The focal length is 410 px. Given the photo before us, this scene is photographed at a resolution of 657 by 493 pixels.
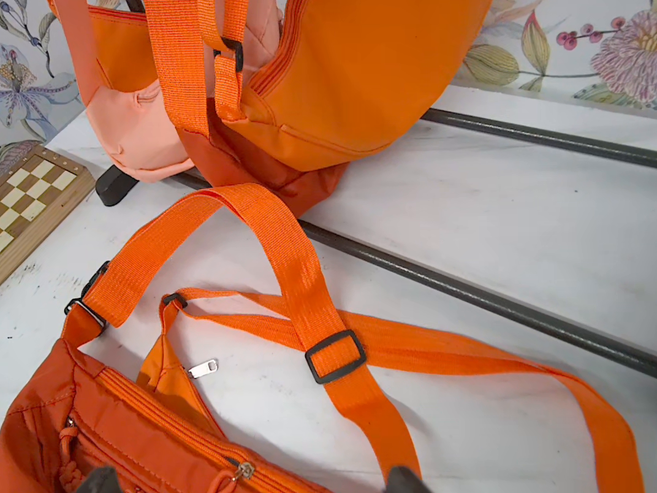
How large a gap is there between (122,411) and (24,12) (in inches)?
23.53

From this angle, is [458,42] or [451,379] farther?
[458,42]

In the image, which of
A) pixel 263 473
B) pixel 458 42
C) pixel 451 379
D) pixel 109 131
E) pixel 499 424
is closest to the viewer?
pixel 263 473

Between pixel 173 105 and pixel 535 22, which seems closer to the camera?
pixel 173 105

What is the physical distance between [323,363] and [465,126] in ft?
0.953

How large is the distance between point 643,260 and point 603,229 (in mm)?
35

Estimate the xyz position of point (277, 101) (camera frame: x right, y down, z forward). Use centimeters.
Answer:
(-4.1, -10.1, 31.0)

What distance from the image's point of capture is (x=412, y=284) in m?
0.381

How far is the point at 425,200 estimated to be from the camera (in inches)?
17.08

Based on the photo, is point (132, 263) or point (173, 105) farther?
point (132, 263)

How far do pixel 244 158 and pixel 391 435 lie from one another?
231mm

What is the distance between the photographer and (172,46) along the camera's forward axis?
0.261 meters

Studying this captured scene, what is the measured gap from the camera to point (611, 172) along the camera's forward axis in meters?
0.432

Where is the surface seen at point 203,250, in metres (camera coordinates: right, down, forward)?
(-0.135, 0.004, 0.421)

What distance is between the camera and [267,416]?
32.3cm

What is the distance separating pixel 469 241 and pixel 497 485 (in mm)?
187

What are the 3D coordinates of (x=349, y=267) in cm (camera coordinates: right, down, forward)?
(1.5, 1.9, 39.5)

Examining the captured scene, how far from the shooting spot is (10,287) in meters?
0.418

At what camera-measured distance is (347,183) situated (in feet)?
1.496

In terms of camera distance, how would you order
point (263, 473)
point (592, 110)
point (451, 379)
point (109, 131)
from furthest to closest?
point (592, 110) > point (109, 131) > point (451, 379) > point (263, 473)

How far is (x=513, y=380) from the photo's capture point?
331mm

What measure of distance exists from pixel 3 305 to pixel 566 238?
568 millimetres

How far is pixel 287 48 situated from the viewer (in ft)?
1.017
